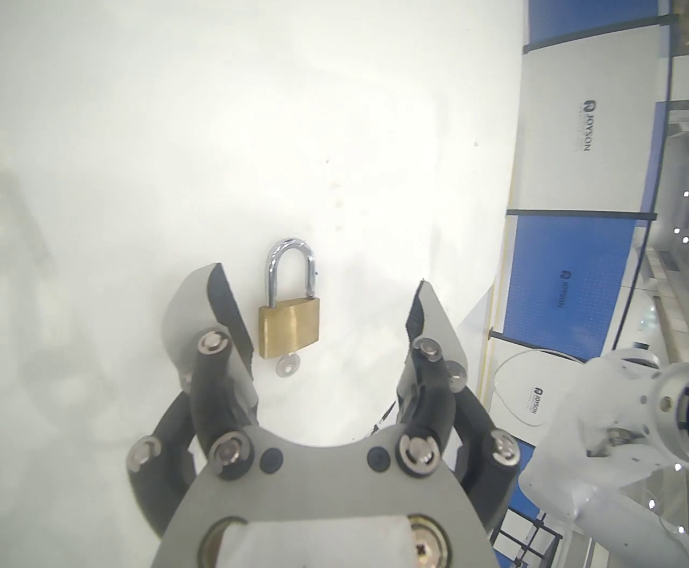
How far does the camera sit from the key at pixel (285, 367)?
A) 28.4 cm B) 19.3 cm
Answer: B
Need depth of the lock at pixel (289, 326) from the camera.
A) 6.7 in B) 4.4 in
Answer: A
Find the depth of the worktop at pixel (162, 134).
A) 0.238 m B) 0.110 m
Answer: B
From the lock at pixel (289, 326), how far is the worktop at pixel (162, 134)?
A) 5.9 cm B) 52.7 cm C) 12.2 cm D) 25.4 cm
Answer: C
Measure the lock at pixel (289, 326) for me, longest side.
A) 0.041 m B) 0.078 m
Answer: B
